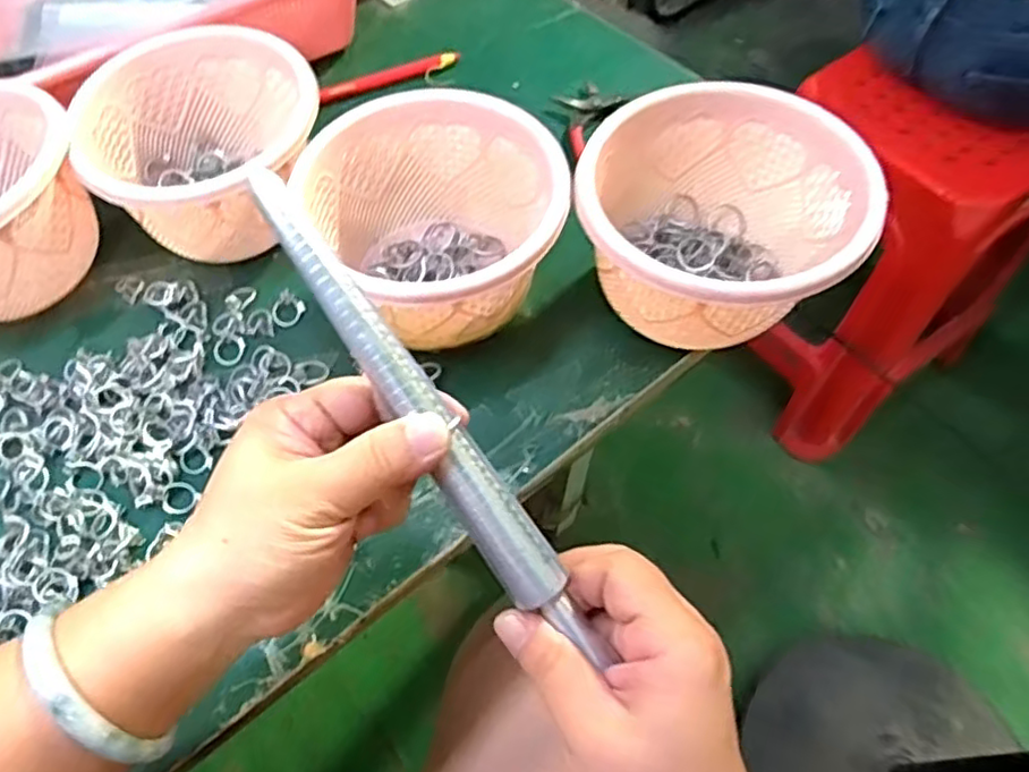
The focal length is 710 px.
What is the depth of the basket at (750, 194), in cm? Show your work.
Opposite edges: (572, 200), (888, 200)
Actual size ≈ 17.6 cm
Size in the image = 888 − 572 = 316 px
Distance = focal length × actual size / size in the image = 710 × 17.6 / 316 = 39.5 cm
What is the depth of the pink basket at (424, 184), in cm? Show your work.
Opposite edges: (344, 113), (504, 325)
Actual size ≈ 15.5 cm
Size in the image = √((504 − 344)² + (325 − 113)²) = 266 px
Distance = focal length × actual size / size in the image = 710 × 15.5 / 266 = 41.4 cm
